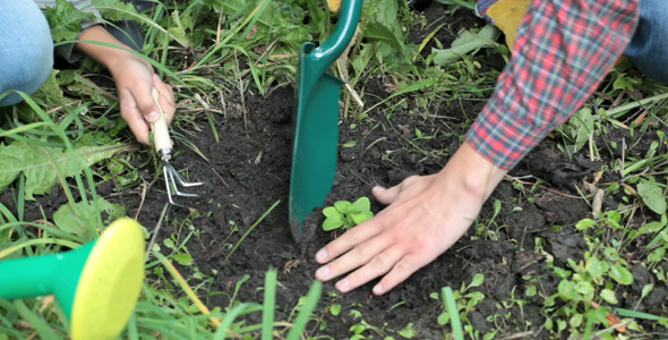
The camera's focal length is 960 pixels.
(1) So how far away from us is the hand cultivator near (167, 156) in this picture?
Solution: 1043mm
